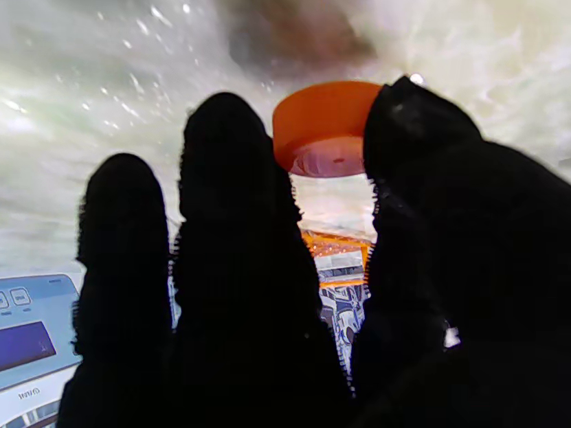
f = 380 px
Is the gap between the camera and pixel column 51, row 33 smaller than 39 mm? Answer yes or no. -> no
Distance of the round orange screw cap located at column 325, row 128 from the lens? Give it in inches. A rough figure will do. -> 4
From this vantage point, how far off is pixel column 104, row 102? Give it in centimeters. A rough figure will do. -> 11
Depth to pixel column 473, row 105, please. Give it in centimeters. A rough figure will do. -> 14
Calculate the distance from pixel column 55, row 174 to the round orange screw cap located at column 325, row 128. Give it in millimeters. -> 137
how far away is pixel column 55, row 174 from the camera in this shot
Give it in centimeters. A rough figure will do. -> 17
